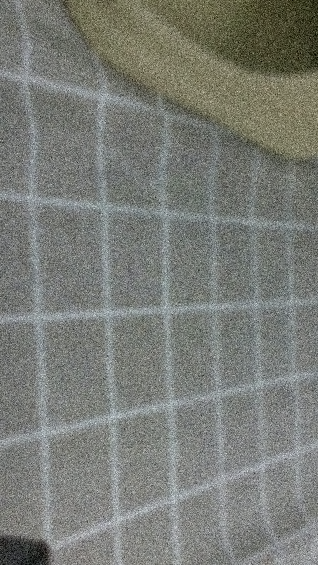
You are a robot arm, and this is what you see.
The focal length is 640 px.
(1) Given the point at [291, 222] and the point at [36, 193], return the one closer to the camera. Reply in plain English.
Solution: The point at [36, 193], I think.
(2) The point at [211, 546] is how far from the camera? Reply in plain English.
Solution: Maybe 335 millimeters.
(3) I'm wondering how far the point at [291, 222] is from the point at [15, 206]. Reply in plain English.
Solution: Approximately 207 millimeters.
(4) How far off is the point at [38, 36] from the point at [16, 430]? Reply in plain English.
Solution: 158 millimeters or so.
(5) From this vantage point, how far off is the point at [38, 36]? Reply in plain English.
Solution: The point at [38, 36] sits about 267 millimeters away.
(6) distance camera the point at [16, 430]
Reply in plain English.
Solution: Roughly 249 millimeters.
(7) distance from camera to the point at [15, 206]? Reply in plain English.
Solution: Its depth is about 255 millimeters.
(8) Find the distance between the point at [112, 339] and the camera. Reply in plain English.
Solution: Maybe 290 millimeters.
